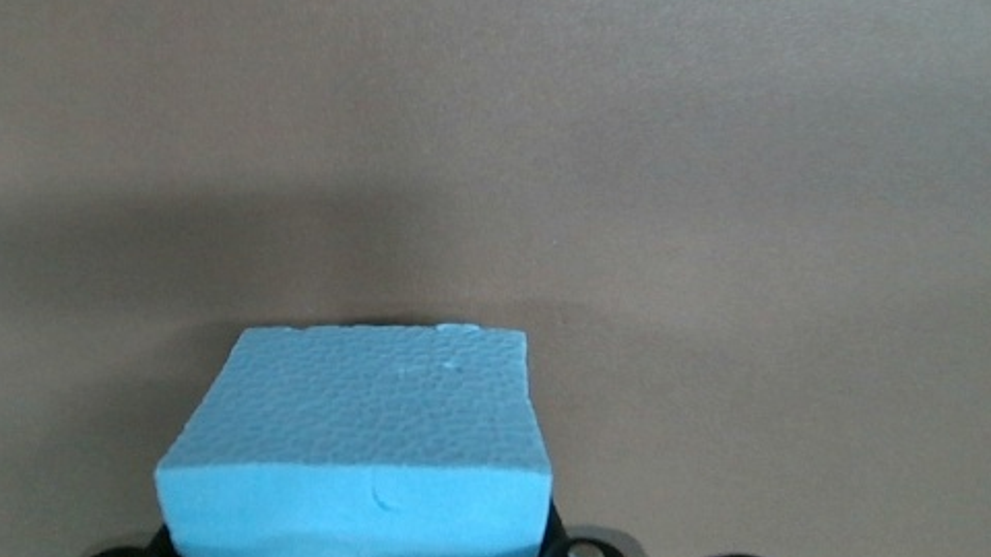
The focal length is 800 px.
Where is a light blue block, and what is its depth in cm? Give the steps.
Location: (354, 481)
Endpoints: (162, 506), (548, 506)
Span in the image = 548 - 162 = 386 px
Real span ≈ 5.7 cm
Depth = focal length * real span / span in the image = 800 * 5.7 / 386 = 11.8 cm
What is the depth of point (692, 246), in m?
0.198
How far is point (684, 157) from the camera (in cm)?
19.5
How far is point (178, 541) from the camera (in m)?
0.123
